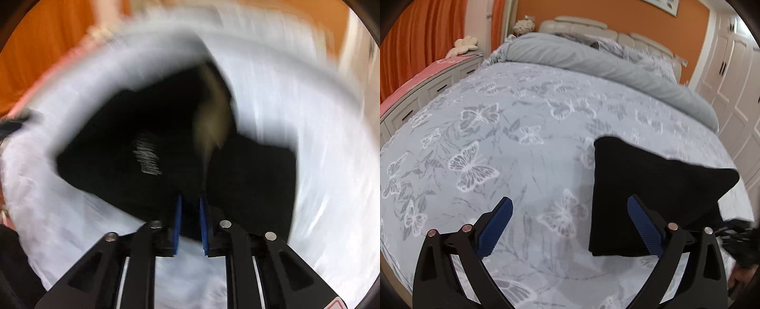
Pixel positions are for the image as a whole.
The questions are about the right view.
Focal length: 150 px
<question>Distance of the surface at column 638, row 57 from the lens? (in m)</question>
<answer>0.957</answer>
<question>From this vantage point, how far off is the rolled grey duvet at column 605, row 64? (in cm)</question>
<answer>73.2</answer>
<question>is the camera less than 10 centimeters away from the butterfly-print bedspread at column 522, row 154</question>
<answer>no</answer>
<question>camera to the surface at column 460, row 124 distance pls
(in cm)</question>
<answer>30.0</answer>
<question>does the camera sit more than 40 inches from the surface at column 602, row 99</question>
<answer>no</answer>
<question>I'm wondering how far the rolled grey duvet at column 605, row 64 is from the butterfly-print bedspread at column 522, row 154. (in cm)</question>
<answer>76.8</answer>
